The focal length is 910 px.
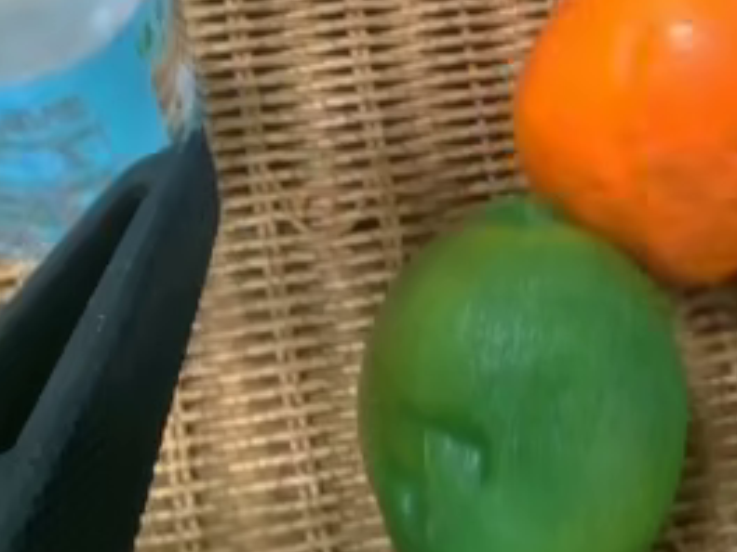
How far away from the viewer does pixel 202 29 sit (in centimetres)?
23.8

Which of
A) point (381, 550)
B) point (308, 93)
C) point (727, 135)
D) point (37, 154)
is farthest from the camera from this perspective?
point (308, 93)

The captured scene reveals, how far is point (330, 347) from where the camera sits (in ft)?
0.727

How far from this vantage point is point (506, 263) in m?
0.165

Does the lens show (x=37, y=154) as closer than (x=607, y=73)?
Yes

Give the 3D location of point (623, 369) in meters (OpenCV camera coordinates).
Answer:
(0.046, 0.017, 0.160)

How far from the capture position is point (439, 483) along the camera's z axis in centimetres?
16.2

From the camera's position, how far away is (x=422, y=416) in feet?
0.538

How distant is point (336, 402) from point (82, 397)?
0.130m

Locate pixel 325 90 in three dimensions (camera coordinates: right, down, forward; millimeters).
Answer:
(-11, -48, 236)

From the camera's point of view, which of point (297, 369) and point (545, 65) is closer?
point (545, 65)

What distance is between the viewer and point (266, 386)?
0.716 feet

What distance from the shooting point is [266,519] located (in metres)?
0.213

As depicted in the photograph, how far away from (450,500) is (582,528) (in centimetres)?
2.3

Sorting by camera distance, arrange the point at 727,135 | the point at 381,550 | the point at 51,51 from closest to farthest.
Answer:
the point at 51,51
the point at 727,135
the point at 381,550

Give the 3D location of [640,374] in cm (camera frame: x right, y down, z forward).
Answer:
(4.9, 1.8, 16.1)

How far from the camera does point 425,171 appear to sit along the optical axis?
23.4cm

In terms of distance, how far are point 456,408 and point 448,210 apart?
0.268ft

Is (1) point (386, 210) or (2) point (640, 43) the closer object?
(2) point (640, 43)

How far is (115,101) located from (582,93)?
8.7 centimetres

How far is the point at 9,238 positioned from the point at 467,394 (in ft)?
0.324

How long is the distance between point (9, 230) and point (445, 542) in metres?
0.101

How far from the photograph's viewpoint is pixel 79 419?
0.089 meters
